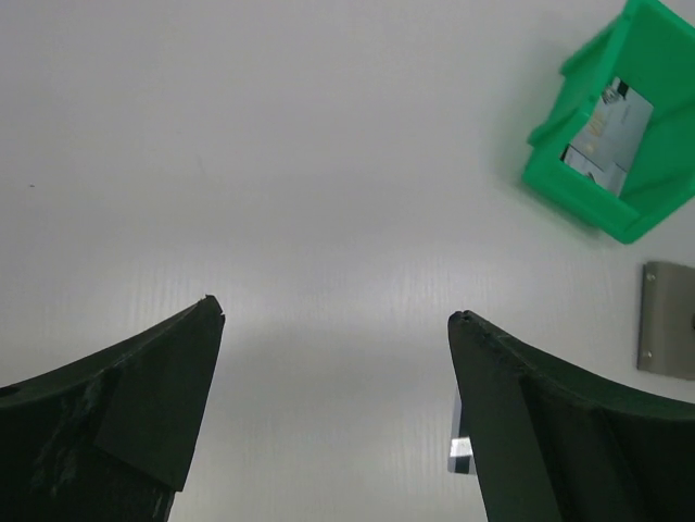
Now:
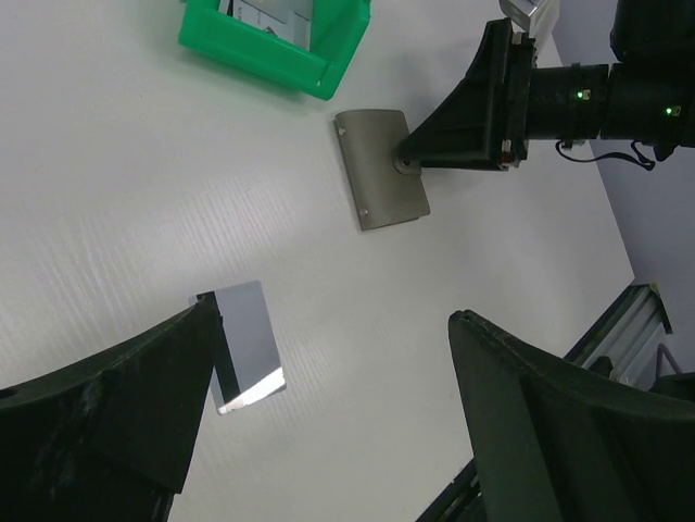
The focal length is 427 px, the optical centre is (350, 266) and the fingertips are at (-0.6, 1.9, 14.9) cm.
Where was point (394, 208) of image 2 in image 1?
[675, 362]
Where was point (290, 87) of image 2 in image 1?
[593, 225]
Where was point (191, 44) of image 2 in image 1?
[530, 179]
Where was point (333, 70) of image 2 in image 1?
[644, 222]
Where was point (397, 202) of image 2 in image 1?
[681, 359]
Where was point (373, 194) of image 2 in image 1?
[659, 342]
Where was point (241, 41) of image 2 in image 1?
[570, 186]
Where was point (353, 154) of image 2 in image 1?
[654, 300]
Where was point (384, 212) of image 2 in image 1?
[664, 362]
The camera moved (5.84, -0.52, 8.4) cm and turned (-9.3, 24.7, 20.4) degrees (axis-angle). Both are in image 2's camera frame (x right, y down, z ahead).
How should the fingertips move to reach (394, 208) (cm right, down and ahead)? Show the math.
Same point in image 1: (675, 362)
Lens distortion: too large to triangulate
Depth by eye ≈ 38.4 cm
Right of the camera = (x − centre x) × depth ÷ focal length = (394 − 350) × 38.4 ÷ 427 = 4.0 cm
Down from the camera = (y − centre y) × depth ÷ focal length = (208 − 266) × 38.4 ÷ 427 = -5.2 cm
Offset = (right, down, depth) − fingertips = (4.0, -5.2, 38.4) − (-0.6, 1.9, 14.9) = (4.6, -7.1, 23.5) cm
Would the fingertips close on that exact spot? no
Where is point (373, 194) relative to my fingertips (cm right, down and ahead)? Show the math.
Same point in image 1: (659, 342)
Lens distortion: too large to triangulate
Depth by eye ≈ 37.2 cm
Right of the camera = (x − centre x) × depth ÷ focal length = (373 − 350) × 37.2 ÷ 427 = 2.0 cm
Down from the camera = (y − centre y) × depth ÷ focal length = (194 − 266) × 37.2 ÷ 427 = -6.3 cm
Offset = (right, down, depth) − fingertips = (2.0, -6.3, 37.2) − (-0.6, 1.9, 14.9) = (2.6, -8.2, 22.3) cm
Would the fingertips close on that exact spot? no
